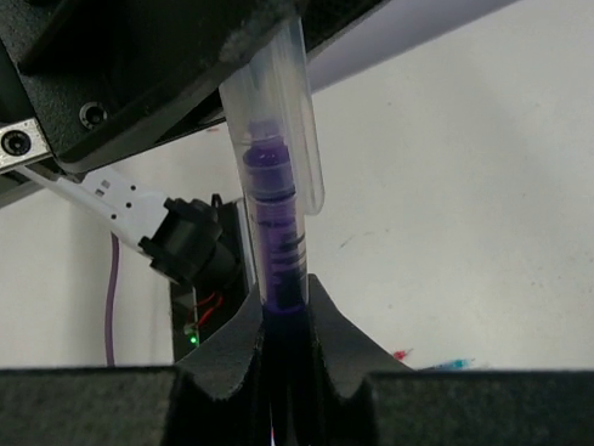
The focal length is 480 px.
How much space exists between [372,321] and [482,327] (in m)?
0.113

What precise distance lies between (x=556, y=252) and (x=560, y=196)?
66 millimetres

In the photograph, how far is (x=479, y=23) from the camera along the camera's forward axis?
2.173 ft

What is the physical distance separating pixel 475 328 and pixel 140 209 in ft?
1.172

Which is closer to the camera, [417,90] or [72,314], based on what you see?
[417,90]

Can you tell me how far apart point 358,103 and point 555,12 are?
282 millimetres

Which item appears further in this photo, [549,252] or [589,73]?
[589,73]

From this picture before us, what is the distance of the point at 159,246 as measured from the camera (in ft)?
1.622

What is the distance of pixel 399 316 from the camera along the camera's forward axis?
513 mm

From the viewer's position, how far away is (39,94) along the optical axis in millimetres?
103

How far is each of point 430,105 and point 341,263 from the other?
0.245 metres

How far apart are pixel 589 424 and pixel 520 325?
481 mm

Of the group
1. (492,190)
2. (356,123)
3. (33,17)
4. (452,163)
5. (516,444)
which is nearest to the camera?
(516,444)

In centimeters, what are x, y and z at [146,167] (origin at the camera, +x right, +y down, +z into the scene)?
(-24.5, -9.1, 77.6)

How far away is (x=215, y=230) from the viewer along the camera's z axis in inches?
21.01

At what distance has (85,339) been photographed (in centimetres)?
65.8

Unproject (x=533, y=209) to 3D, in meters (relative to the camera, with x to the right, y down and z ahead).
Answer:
(0.254, -0.014, 0.510)

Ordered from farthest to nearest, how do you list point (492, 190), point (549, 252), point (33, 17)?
point (492, 190), point (549, 252), point (33, 17)

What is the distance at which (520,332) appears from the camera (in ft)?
1.509

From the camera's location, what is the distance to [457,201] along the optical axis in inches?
21.63

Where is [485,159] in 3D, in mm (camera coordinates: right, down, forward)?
(222, -75, 560)

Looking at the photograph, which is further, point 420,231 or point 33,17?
point 420,231

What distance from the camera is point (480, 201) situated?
53.8cm
